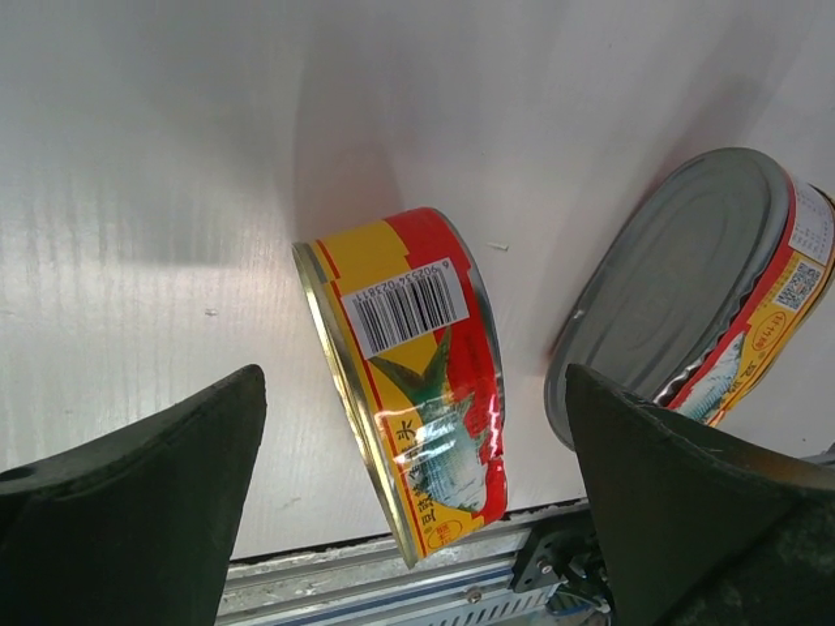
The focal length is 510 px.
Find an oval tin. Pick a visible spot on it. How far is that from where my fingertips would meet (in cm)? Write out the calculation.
Where the fingertips would meet: at (413, 377), depth ~ 14.9 cm
Oval tin: at (676, 283), depth ~ 20.5 cm
Ahead = object depth - fingertip depth = 20.5 - 14.9 = 5.6 cm
Right of the fingertips ~ 10.6 cm
Down from the fingertips ~ -3.1 cm
Straight-line distance = sqrt(ahead**2 + right**2 + down**2) = sqrt(5.6**2 + 10.6**2 + (-3.1)**2) = 12.4 cm
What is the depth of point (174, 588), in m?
0.094
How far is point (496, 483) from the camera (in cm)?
18.0
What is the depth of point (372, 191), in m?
0.178
